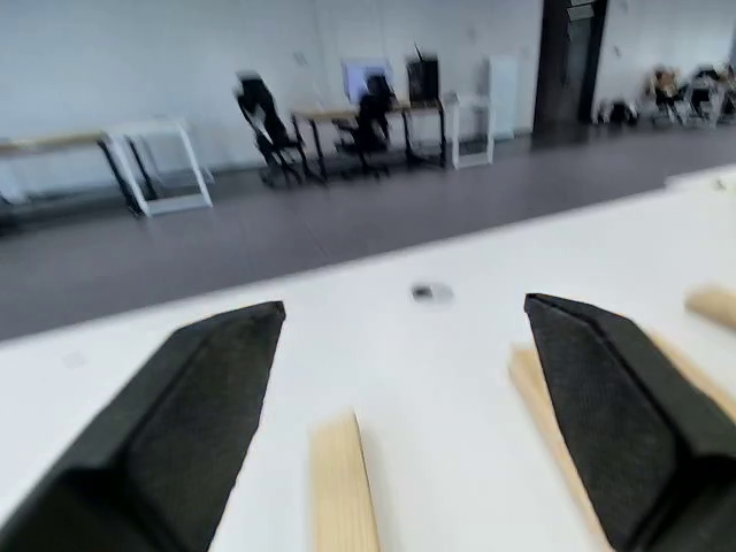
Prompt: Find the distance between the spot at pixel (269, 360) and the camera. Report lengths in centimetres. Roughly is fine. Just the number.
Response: 9

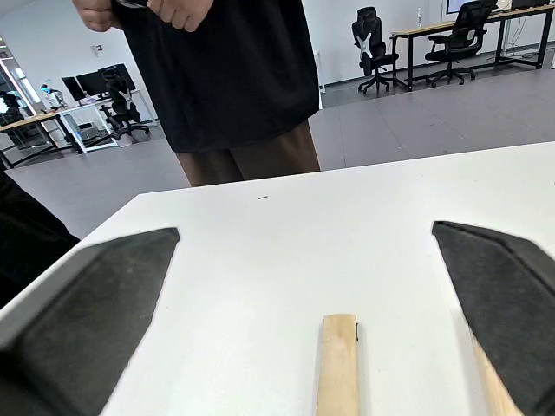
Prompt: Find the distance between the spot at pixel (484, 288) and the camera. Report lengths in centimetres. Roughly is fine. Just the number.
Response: 7

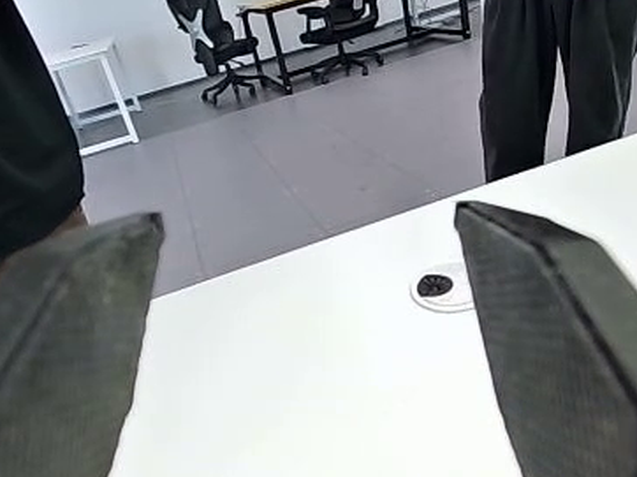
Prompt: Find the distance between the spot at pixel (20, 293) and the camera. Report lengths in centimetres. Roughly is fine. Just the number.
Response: 6

